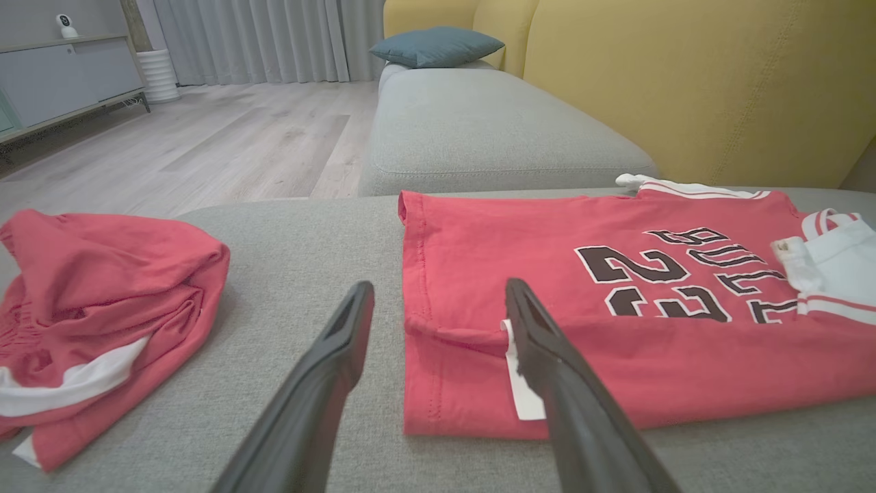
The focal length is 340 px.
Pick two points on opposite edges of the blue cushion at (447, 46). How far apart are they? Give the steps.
True span ≈ 64.7 cm
Endpoints: (370, 48), (503, 46)
Span in pixels = √((503 - 370)² + (48 - 46)²) = 133 px
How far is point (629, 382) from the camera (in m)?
0.17
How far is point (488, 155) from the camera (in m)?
0.58
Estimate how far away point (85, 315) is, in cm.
18.0
